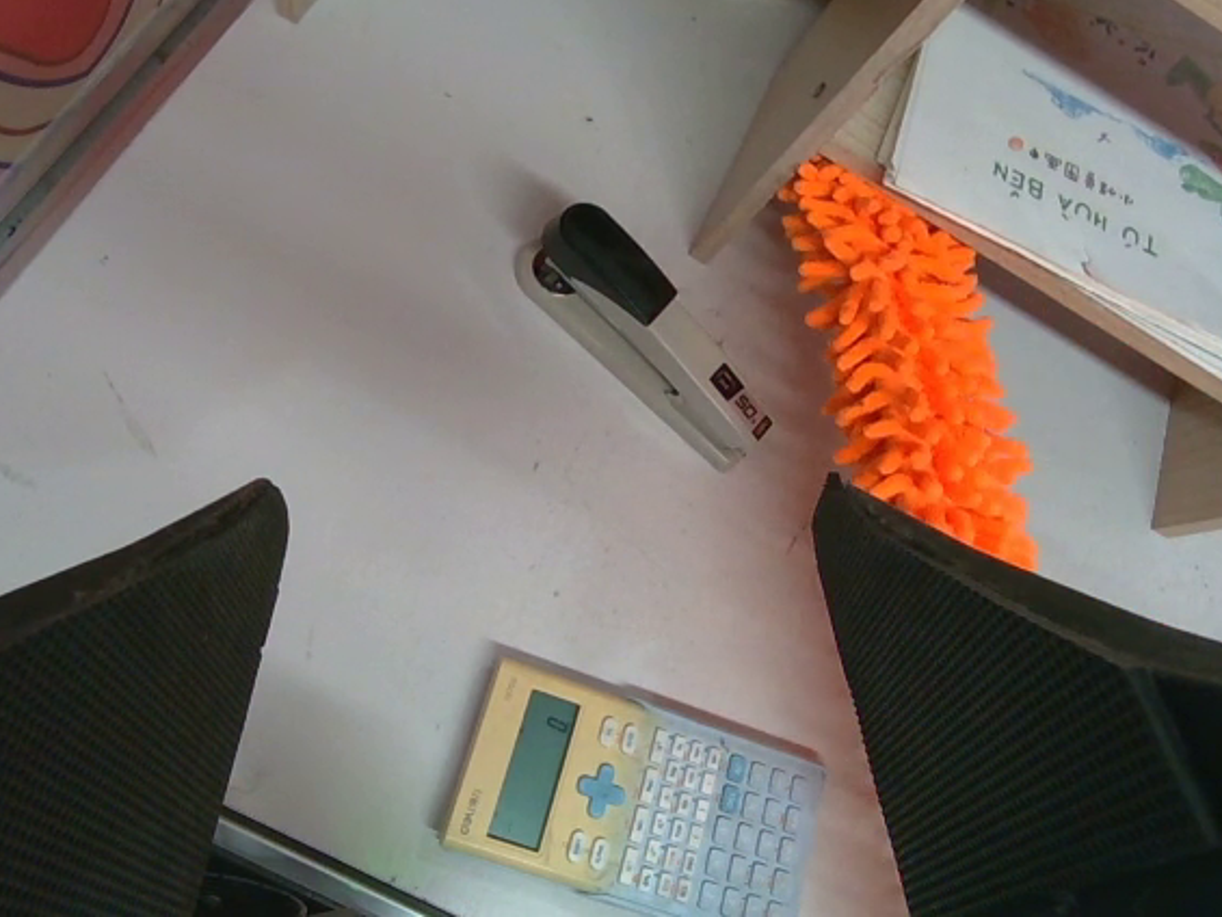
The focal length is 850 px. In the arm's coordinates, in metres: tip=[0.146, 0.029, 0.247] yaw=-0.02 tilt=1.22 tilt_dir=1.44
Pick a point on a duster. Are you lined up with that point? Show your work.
Duster: pixel (915, 366)
Spot straight below the gripper: (396, 608)
Error right in the picture ≈ 0.195 m
Error up in the picture ≈ 0.092 m
Picture right, in the arm's axes = (cos(yaw), sin(yaw)) = (cos(-0.02), sin(-0.02)) = (1.000, -0.020)
Picture up, in the arm's axes = (-sin(yaw), cos(yaw)) = (0.020, 1.000)
Move = error right * picture right + error up * picture up = 0.195 * (1.000, -0.020) + 0.092 * (0.020, 1.000) = (0.197, 0.088) m
New position = tip + move = (0.146, 0.029) + (0.197, 0.088) = (0.343, 0.117) m
Distance to move = sqrt(0.197^2 + 0.088^2) = 0.216 m
Lined up (within 0.02 m)? 0.216 >= 0.02, so no
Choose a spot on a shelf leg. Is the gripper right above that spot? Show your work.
Shelf leg: pixel (851, 61)
Spot straight below the gripper: (396, 608)
Error right in the picture ≈ 0.156 m
Error up in the picture ≈ 0.208 m
Picture right, in the arm's axes = (cos(yaw), sin(yaw)) = (cos(-0.02), sin(-0.02)) = (1.000, -0.020)
Picture up, in the arm's axes = (-sin(yaw), cos(yaw)) = (0.020, 1.000)
Move = error right * picture right + error up * picture up = 0.156 * (1.000, -0.020) + 0.208 * (0.020, 1.000) = (0.160, 0.205) m
New position = tip + move = (0.146, 0.029) + (0.160, 0.205) = (0.306, 0.234) m
Distance to move = sqrt(0.160^2 + 0.205^2) = 0.260 m
Lined up (within 0.02 m)? 0.260 >= 0.02, so no
